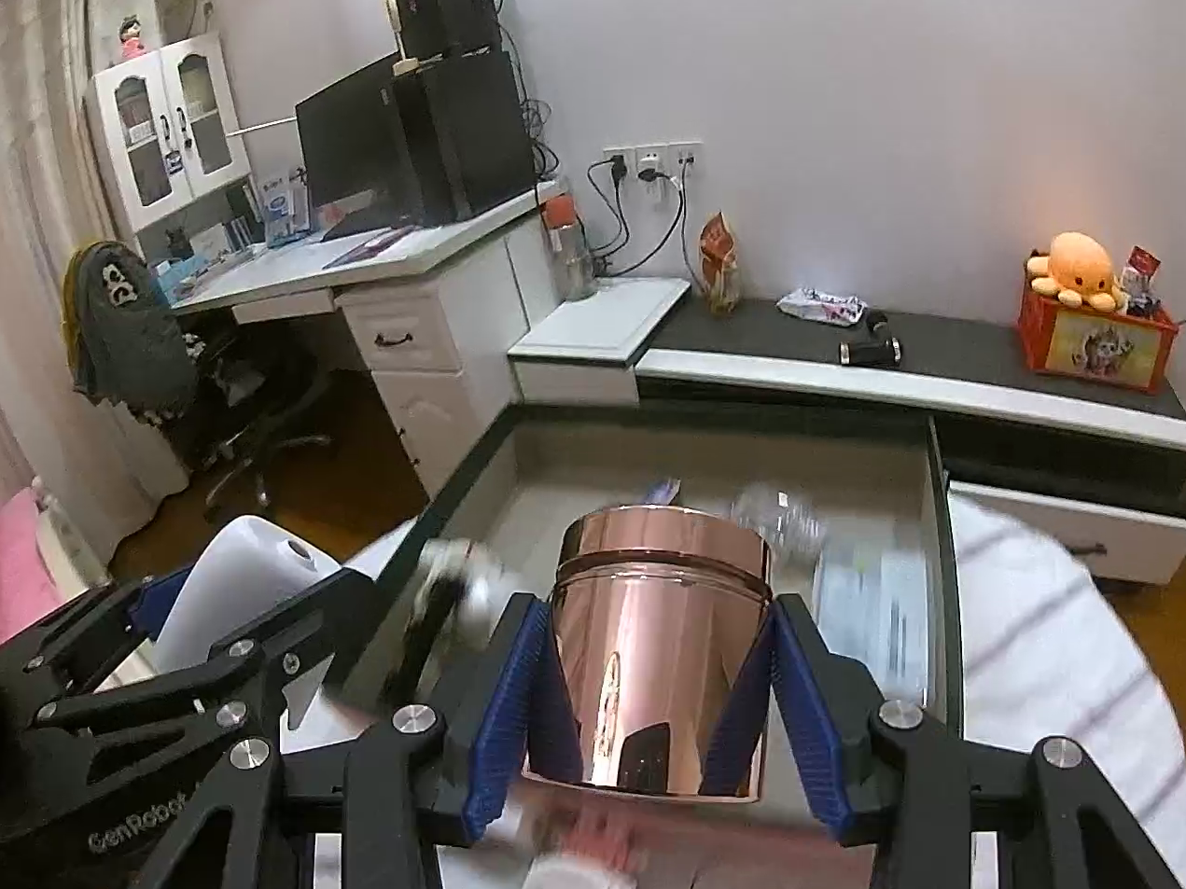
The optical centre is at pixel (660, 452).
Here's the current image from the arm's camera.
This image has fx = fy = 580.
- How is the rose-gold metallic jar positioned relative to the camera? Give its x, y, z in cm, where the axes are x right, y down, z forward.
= (0.2, 2.3, 10.1)
